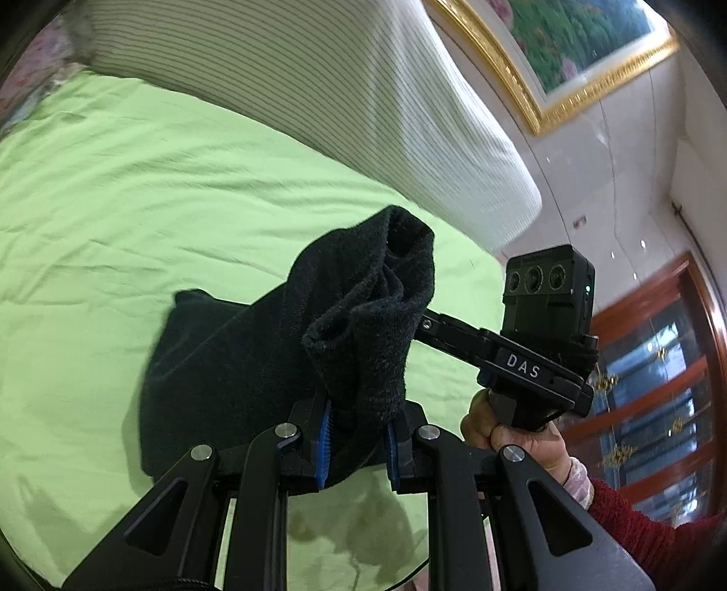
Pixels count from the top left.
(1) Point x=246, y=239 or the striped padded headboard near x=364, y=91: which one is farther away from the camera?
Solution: The striped padded headboard near x=364, y=91.
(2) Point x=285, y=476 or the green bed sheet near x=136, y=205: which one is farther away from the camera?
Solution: The green bed sheet near x=136, y=205.
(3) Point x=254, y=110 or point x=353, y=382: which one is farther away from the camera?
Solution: Point x=254, y=110.
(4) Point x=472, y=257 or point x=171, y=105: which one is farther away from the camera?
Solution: Point x=472, y=257.
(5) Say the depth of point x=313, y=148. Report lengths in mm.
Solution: 494 mm.
